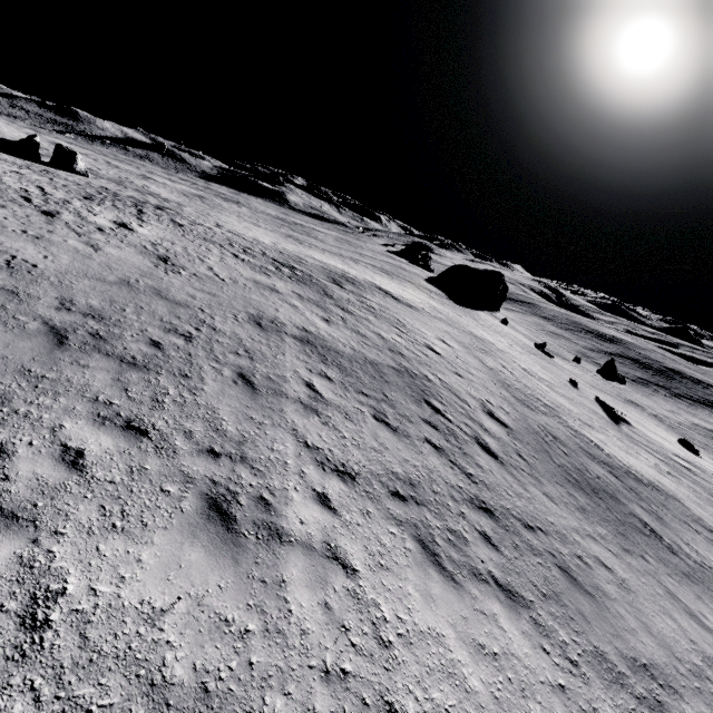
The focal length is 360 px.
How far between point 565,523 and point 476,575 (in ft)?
17.0

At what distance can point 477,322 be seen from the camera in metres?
39.9

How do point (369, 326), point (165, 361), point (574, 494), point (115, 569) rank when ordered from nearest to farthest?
point (115, 569)
point (165, 361)
point (574, 494)
point (369, 326)

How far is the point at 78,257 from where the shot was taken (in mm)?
11898

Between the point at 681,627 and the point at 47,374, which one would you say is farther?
the point at 681,627

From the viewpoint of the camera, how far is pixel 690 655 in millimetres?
8125

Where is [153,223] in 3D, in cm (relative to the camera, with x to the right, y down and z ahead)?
(-1173, -768, 2056)

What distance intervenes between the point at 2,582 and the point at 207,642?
2.25m

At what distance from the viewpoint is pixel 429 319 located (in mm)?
26844

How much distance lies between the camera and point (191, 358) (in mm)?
9086

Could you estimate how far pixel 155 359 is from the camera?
8.45 meters

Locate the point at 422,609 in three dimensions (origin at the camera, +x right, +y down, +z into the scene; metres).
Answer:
(1.09, 4.15, 5.84)

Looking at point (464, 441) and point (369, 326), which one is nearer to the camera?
point (464, 441)

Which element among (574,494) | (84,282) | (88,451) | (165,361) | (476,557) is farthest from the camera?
(574,494)

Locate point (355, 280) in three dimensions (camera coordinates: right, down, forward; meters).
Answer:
(-0.05, -6.25, 29.19)

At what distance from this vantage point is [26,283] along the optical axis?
9.24 meters

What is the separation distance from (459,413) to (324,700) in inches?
410

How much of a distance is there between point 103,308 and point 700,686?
1638 cm

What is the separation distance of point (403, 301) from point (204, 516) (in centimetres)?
2599

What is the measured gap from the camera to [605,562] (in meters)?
9.83

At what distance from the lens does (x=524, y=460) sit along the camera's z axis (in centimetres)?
1284

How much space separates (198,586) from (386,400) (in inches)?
316

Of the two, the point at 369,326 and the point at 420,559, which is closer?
the point at 420,559
